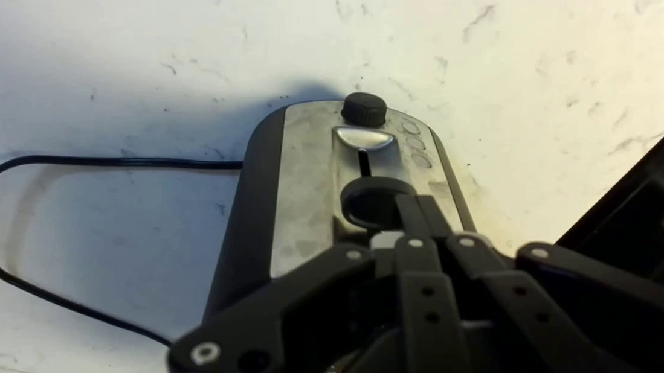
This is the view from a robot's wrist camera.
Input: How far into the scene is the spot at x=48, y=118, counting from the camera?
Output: The camera is 0.325m from the spot at x=48, y=118.
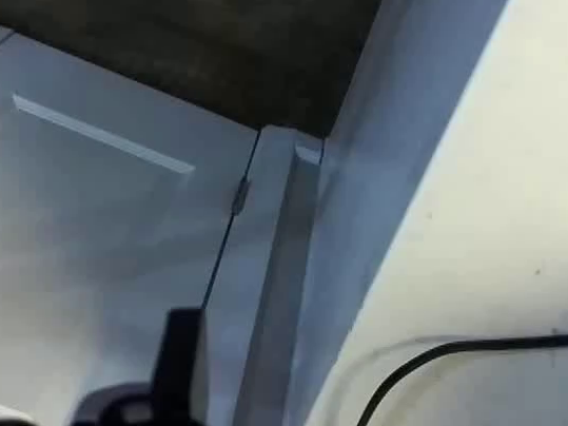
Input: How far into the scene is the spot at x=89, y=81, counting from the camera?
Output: The camera is 1.352m from the spot at x=89, y=81.
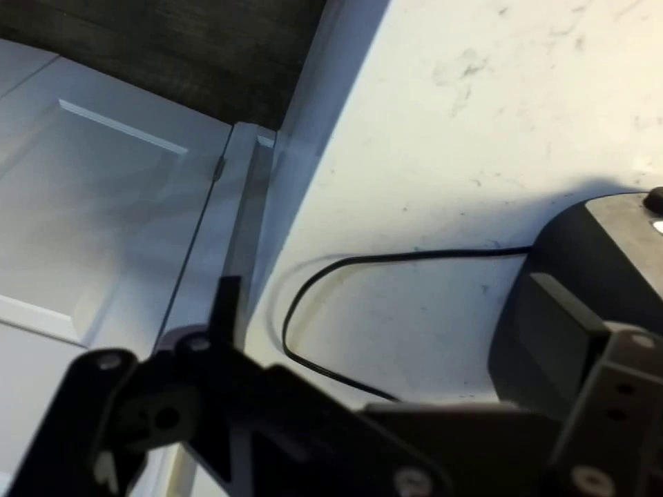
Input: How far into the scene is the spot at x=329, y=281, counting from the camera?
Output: The camera is 0.499m from the spot at x=329, y=281.
